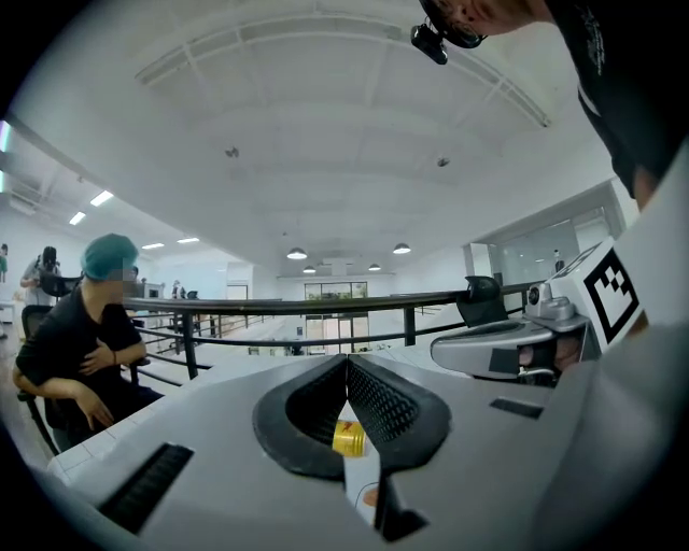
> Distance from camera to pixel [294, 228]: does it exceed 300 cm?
yes
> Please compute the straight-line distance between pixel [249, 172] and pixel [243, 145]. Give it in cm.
~68 cm
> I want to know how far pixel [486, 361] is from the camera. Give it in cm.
~9 cm
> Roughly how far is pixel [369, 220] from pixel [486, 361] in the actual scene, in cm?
~533 cm
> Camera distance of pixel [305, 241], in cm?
~598 cm
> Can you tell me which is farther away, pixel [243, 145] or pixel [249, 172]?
pixel [249, 172]
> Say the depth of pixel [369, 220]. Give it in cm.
~505 cm
